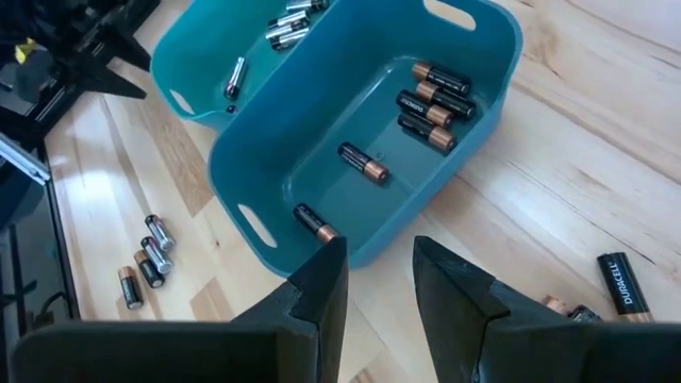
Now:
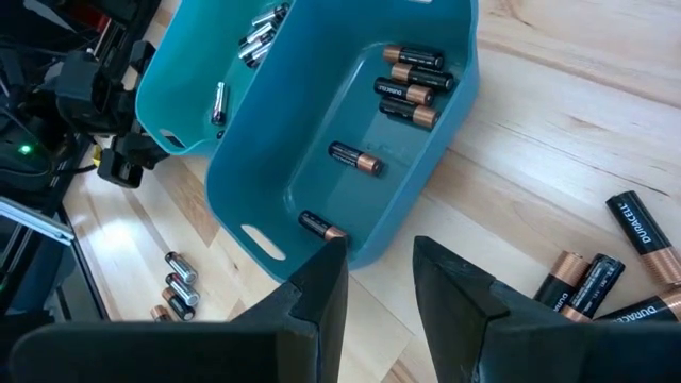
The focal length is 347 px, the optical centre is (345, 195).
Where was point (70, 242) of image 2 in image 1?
[45, 182]
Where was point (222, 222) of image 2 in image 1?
[221, 198]
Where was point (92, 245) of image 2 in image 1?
[67, 190]
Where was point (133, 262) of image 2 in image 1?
[109, 217]
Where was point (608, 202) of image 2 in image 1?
[599, 258]
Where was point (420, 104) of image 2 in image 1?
[439, 126]
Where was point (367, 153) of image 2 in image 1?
[376, 161]
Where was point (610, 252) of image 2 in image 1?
[591, 306]
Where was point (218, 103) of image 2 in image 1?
[234, 78]
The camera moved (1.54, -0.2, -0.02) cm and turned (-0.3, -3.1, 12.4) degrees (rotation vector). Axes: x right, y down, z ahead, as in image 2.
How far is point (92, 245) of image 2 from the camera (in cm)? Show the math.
In image 1: (67, 190)
Lens distortion: small
Without the rotation = (67, 190) rotated by (0.3, 3.1, -12.4) degrees = (101, 244)
Shift in x = 101 − 92 = 9 px, too small to triangulate
Depth ≈ 53.8 cm
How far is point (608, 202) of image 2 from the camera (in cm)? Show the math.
In image 1: (599, 258)
Lens distortion: small
Without the rotation = (599, 258) rotated by (0.3, 3.1, -12.4) degrees = (637, 198)
Shift in x = 637 − 608 = 29 px
Pixels from centre = 637 − 345 = 292 px
Depth = (focal length × move right − pixels from centre × move ahead) ÷ shift = (347 × 1.54 − 292 × (-0.02)) ÷ 29 = (534.38 − (-5.84)) ÷ 29 = 540.22 ÷ 29 = 18.6 cm
